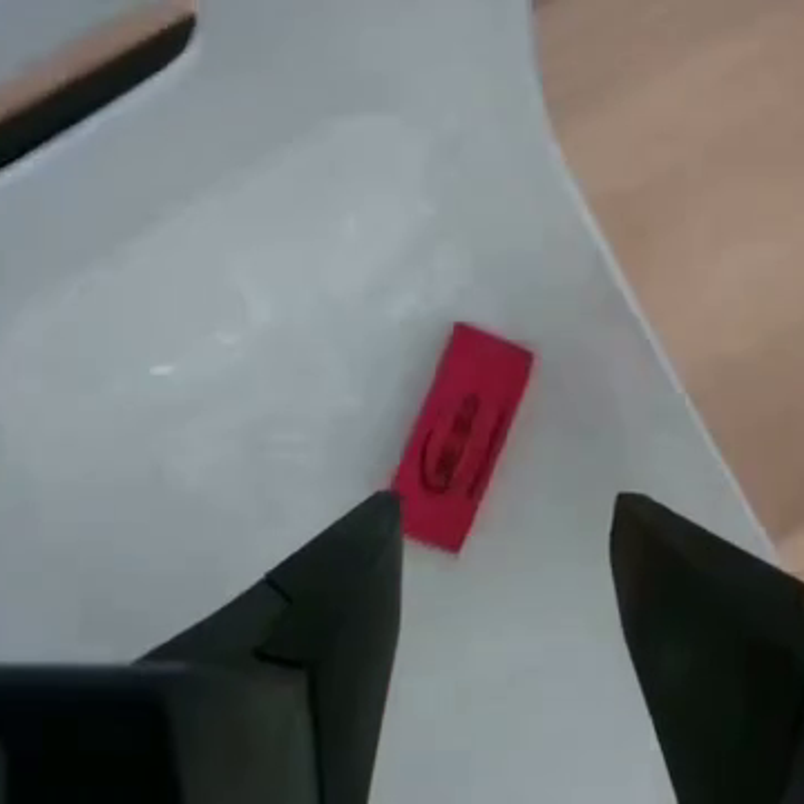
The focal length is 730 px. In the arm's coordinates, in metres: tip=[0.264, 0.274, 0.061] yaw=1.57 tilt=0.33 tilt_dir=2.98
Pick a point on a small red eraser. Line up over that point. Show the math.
Small red eraser: at (483, 376)
Going straight down, the gripper lands at: (474, 486)
Offset right in the picture ≈ 0.002 m
Offset up in the picture ≈ 0.025 m
Picture right, in the arm's axes = (cos(yaw), sin(yaw)) = (cos(1.57), sin(1.57)) = (0.001, 1.000)
Picture up, in the arm's axes = (-sin(yaw), cos(yaw)) = (-1.000, 0.001)
Move = offset right * picture right + offset up * picture up = 0.002 * (0.001, 1.000) + 0.025 * (-1.000, 0.001) = (-0.025, 0.002) m
Goal = tip + move = (0.264, 0.274) + (-0.025, 0.002) = (0.239, 0.276) m
Distance to move = sqrt((-0.025)^2 + 0.002^2) = 0.025 m
Lined up already (within 0.02 m)? 0.025 >= 0.02, so no
